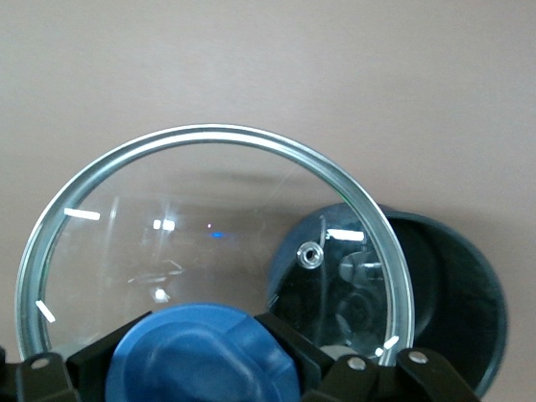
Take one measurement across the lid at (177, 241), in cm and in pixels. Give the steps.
True size ≈ 16.7 cm
Opposite edges: (29, 238), (399, 246)
Size in pixels = √((399 - 29)² + (246 - 238)²) = 370 px
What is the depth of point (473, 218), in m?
0.331
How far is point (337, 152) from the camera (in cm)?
33.1
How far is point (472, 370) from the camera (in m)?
0.274
